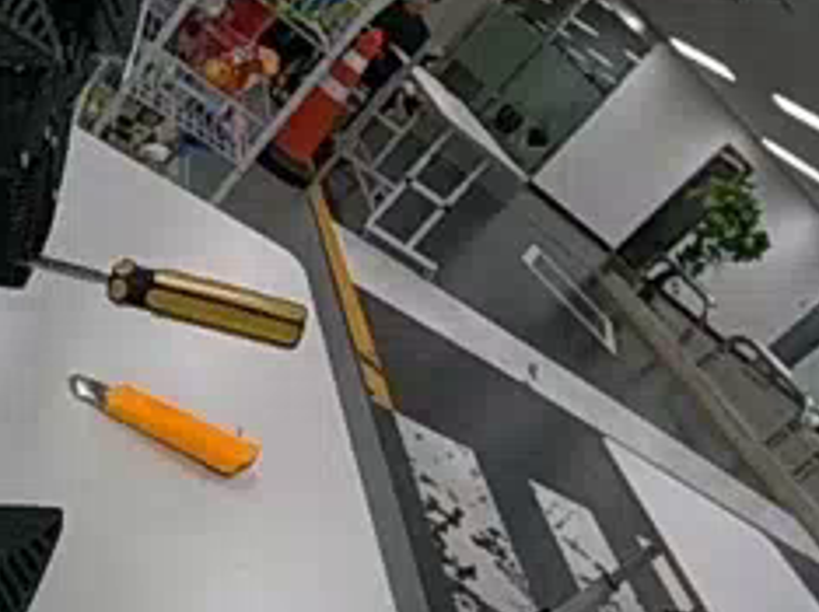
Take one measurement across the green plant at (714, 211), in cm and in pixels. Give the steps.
True size: about 73.2 cm
Endpoints: (708, 184), (725, 259)
Apparent size = sqrt((725 - 708)^2 + (259 - 184)^2) = 77 px
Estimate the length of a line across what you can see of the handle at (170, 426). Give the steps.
True size: about 11.7 cm
Endpoints: (108, 398), (251, 464)
Apparent size = sqrt((251 - 108)^2 + (464 - 398)^2) = 157 px
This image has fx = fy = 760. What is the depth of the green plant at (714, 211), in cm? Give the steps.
Distance = focal length * true size / apparent size = 760 * 73.2 / 77 = 722.5 cm
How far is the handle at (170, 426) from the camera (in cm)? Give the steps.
Distance = focal length * true size / apparent size = 760 * 11.7 / 157 = 56.6 cm
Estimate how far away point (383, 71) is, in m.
4.078
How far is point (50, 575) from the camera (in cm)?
41.8
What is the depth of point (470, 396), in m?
3.157
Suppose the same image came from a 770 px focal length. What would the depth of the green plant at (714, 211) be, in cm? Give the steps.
Distance = focal length * true size / apparent size = 770 * 73.2 / 77 = 732.0 cm
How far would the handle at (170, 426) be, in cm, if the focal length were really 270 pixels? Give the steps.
Distance = focal length * true size / apparent size = 270 * 11.7 / 157 = 20.1 cm
